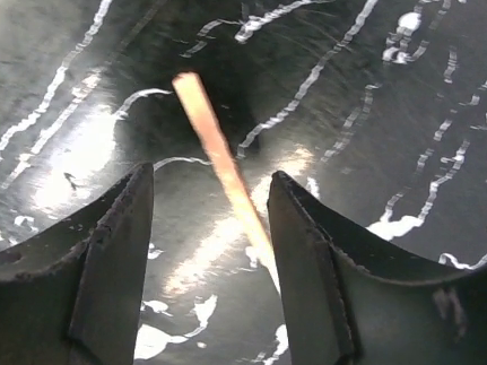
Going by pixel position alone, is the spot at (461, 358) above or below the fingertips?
below
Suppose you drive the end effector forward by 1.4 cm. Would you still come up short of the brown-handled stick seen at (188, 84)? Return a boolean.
true
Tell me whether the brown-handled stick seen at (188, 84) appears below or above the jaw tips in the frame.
above
